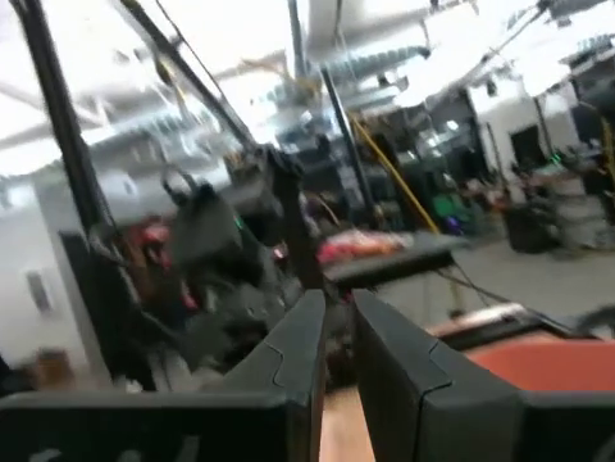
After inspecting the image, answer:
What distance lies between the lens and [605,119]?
337.8cm

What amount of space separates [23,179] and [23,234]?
51.3cm

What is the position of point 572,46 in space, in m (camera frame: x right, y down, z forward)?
(2.734, -1.898, 4.270)

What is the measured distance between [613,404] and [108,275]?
765 millimetres

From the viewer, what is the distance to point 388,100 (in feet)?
15.580

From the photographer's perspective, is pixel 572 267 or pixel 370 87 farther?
pixel 370 87

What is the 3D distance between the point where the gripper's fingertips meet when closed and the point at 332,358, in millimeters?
692

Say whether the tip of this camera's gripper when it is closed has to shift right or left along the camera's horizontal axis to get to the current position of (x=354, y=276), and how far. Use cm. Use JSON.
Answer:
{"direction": "right", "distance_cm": 10.5}

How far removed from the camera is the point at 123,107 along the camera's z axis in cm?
421.2

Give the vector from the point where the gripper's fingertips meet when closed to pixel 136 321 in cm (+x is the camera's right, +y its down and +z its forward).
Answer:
(-31.0, 14.0, 61.4)

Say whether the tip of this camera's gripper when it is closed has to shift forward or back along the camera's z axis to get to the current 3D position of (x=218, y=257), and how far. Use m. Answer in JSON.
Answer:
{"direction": "forward", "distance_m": 0.221}

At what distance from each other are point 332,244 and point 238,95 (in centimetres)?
347.2

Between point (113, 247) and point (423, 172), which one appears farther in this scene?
point (423, 172)

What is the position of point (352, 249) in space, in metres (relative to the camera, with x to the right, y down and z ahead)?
(0.133, 0.054, 1.212)

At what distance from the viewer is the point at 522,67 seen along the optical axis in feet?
14.591

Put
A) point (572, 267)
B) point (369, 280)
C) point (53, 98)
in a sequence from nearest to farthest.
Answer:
point (53, 98), point (369, 280), point (572, 267)

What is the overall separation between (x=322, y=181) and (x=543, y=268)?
2.286 meters

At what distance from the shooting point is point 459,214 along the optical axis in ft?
15.763

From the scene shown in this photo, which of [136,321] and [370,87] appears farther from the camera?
[370,87]

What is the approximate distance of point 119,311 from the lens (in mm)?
713

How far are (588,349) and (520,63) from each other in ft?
16.118

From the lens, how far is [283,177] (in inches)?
25.65

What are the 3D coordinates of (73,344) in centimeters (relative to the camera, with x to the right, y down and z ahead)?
(-223.9, 108.7, 391.5)

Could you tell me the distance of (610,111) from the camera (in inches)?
132.29

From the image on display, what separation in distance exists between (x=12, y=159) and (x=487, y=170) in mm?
4817

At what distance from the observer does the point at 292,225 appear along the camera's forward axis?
25.61 inches

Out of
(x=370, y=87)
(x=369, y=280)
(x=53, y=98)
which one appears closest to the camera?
(x=53, y=98)
